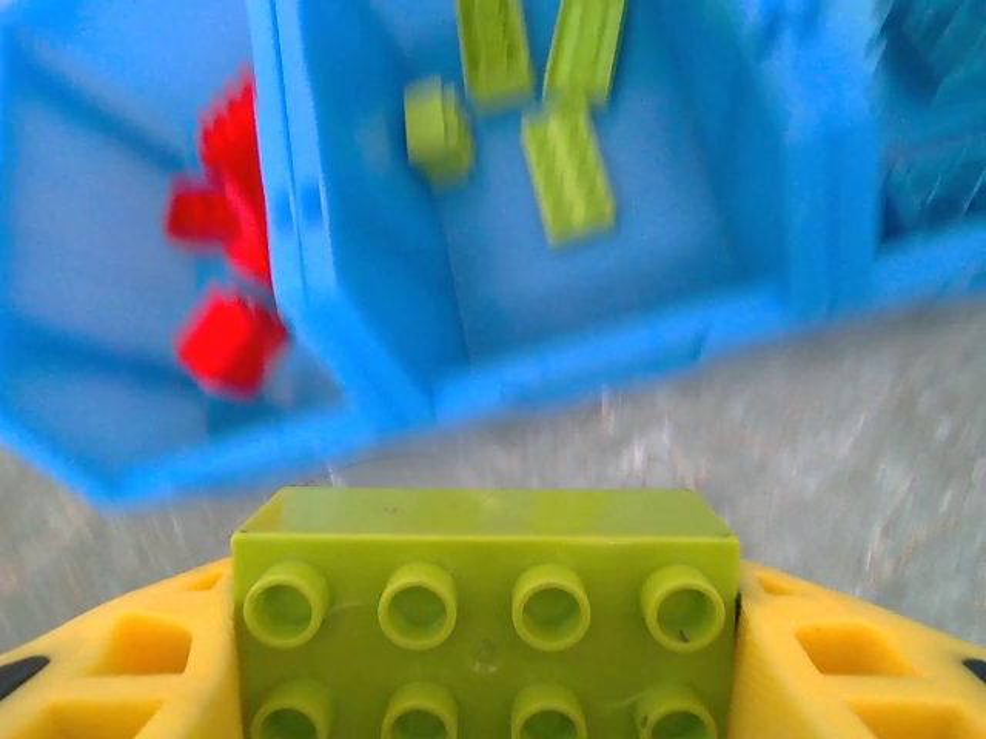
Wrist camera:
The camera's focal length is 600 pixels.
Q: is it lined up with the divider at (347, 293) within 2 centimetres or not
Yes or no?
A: no
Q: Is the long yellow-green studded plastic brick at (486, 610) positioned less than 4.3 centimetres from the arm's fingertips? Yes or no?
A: yes
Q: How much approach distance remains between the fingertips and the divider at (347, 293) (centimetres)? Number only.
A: 11.0
